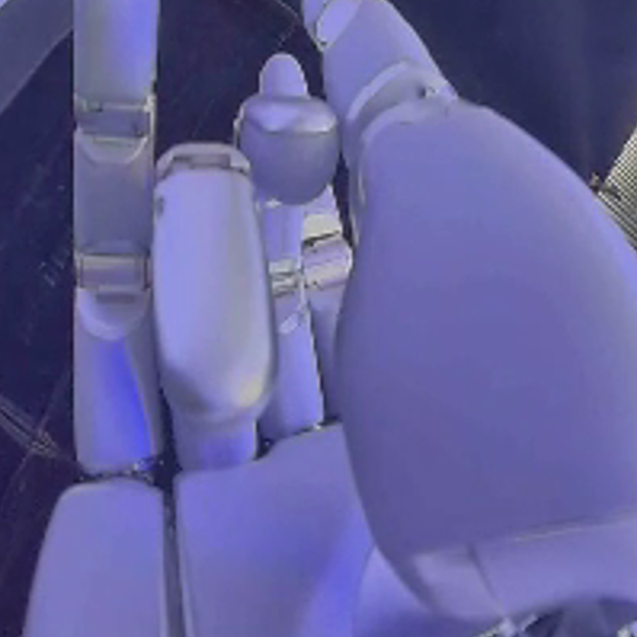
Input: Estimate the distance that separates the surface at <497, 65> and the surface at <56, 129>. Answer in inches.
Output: about 40.0 in
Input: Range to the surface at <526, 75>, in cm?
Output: about 94.5 cm
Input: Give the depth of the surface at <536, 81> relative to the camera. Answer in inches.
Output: about 37.5 in
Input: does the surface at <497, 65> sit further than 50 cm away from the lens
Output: yes
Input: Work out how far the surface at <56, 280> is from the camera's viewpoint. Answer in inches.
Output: about 26.5 in
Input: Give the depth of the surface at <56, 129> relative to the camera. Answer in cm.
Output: about 70.3 cm
